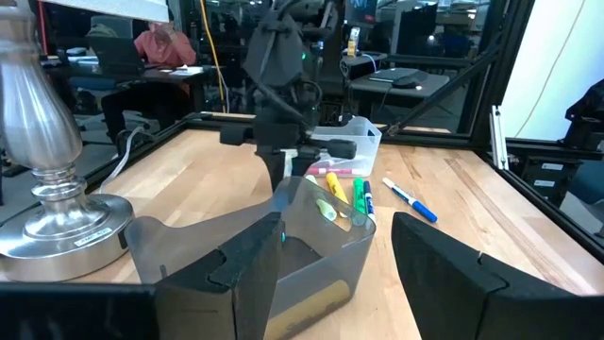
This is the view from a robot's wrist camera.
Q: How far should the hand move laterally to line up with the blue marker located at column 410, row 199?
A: right: 15.4cm
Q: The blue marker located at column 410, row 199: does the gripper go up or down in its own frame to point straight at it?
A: down
